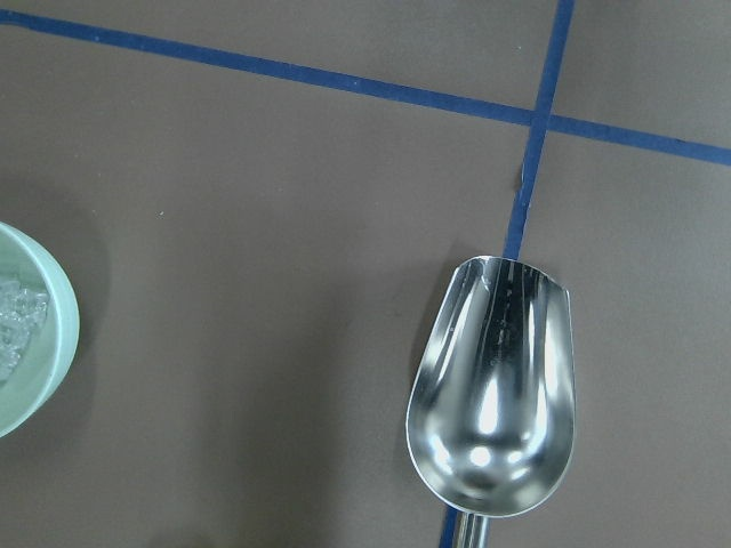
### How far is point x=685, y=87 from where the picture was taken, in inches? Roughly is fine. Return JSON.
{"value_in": 13}

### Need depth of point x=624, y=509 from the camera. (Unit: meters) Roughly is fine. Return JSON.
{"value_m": 0.34}

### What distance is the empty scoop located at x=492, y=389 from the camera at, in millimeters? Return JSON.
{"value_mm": 315}

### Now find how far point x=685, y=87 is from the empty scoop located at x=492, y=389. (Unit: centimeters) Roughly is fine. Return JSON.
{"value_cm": 22}

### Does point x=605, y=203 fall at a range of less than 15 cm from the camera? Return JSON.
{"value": false}

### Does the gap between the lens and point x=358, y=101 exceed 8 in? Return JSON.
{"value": true}

